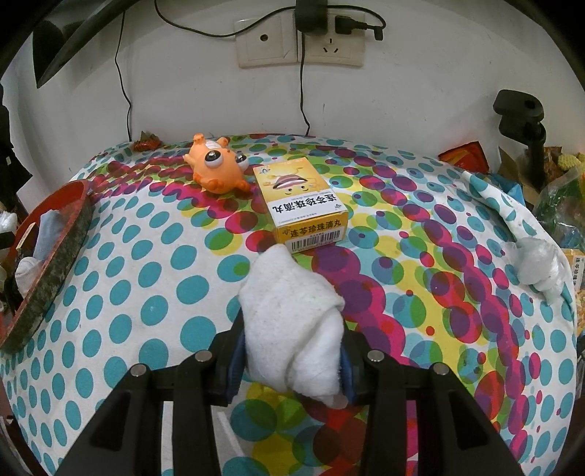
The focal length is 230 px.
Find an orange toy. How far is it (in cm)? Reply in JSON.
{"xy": [218, 169], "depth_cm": 18.6}
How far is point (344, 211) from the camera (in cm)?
14.6
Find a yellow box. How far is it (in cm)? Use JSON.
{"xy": [309, 217], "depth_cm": 14.3}
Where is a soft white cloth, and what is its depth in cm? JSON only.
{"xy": [293, 321], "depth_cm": 8.5}
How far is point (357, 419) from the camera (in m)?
0.089
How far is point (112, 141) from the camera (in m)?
0.366
